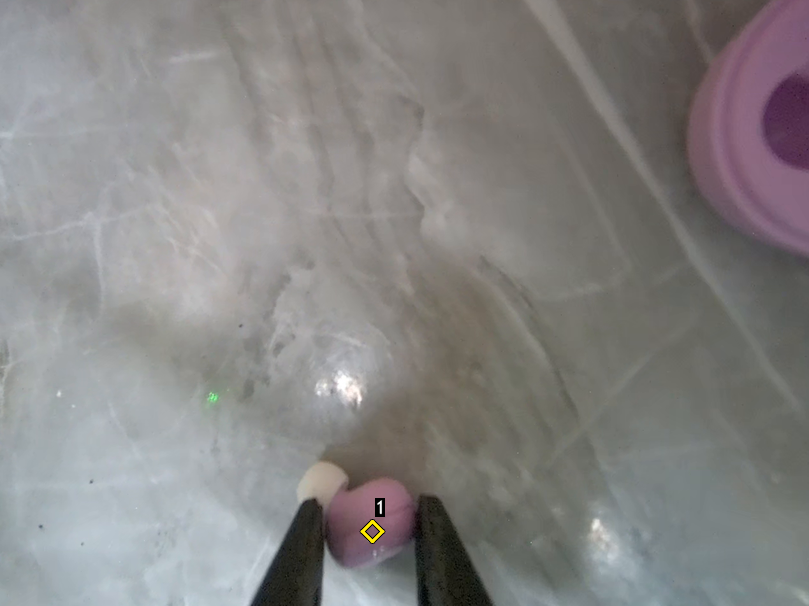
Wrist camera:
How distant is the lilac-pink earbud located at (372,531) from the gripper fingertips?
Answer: 0.005 m
